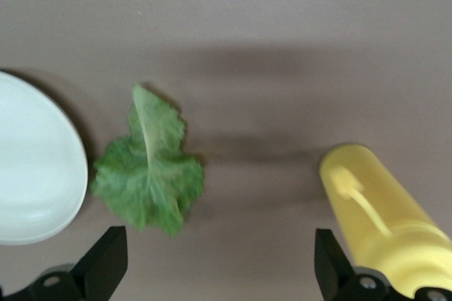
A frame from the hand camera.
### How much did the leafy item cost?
I can't tell what the leafy item cost from the photo.

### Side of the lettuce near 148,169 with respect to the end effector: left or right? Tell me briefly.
The answer is left.

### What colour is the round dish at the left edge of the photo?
The round dish is white.

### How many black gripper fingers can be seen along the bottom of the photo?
Two gripper fingers.

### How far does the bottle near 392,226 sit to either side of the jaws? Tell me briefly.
Estimate: 0.109 m to the right.

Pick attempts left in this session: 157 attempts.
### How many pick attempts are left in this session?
There are 157 attempts left in this session.

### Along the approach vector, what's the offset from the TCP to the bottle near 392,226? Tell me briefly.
0.045 m ahead.

